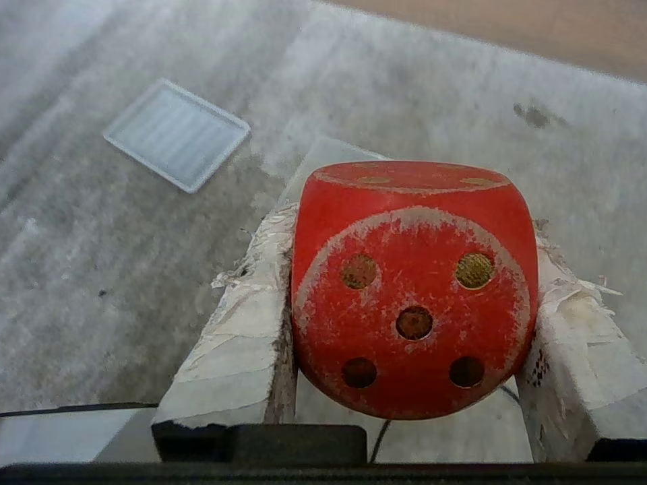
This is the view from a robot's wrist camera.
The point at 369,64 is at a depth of 912 millimeters.
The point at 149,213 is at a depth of 848 millimeters.
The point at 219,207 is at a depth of 826 millimeters.
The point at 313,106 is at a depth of 888 millimeters.
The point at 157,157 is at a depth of 898 millimeters.
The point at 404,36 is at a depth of 929 millimeters.
